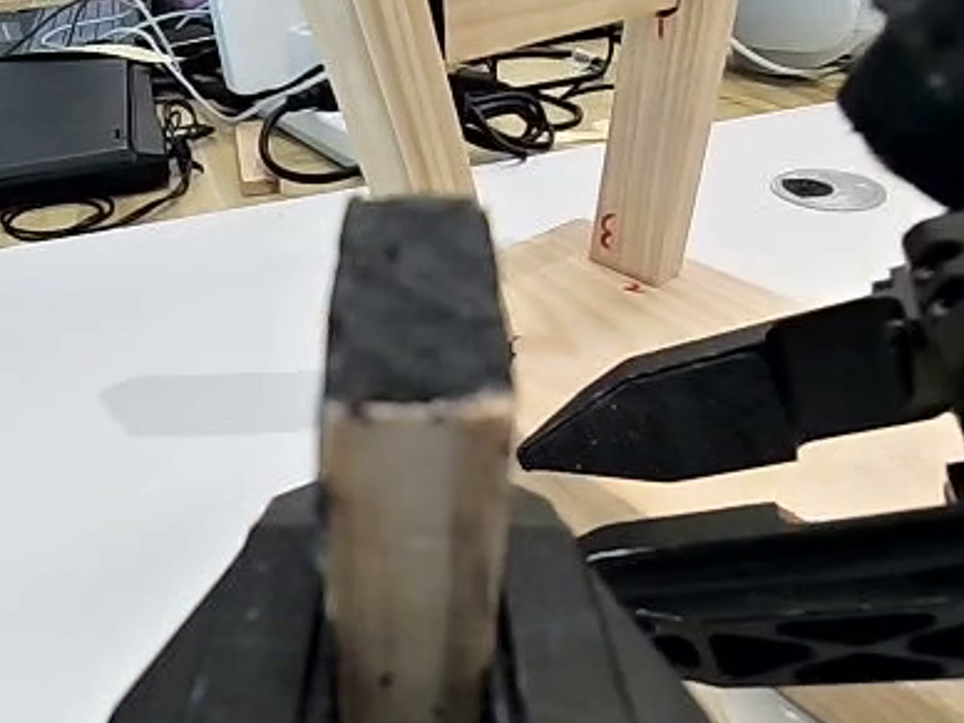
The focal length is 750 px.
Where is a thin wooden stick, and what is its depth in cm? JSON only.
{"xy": [421, 354], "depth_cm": 5.2}
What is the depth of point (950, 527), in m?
0.105
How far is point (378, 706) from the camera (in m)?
0.066
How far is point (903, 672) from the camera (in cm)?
11.2
